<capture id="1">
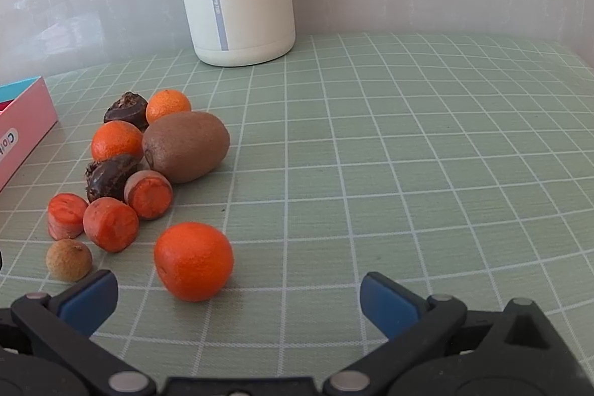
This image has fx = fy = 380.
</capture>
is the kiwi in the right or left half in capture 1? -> left
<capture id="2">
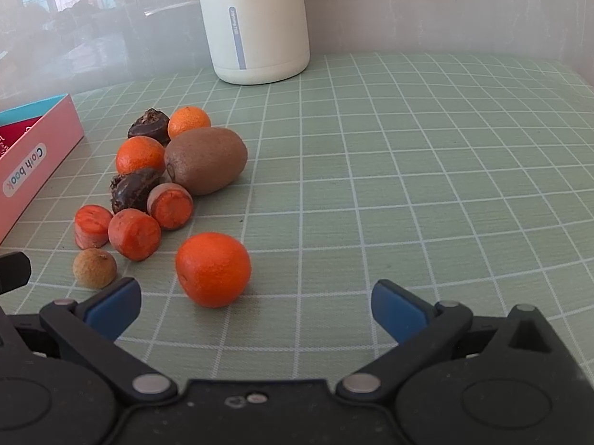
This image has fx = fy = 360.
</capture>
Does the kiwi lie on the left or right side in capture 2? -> left
